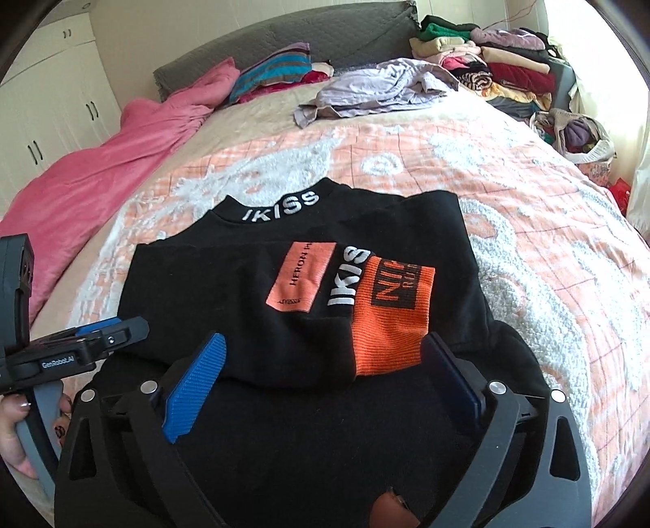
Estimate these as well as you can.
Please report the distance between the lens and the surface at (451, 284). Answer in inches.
6.5 in

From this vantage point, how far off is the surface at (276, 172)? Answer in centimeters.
38.0 cm

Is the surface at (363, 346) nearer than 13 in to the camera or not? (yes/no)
yes

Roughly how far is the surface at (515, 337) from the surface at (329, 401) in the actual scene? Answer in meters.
0.132 m

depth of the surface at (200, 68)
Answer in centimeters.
134.7 cm

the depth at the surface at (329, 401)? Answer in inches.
5.5 in

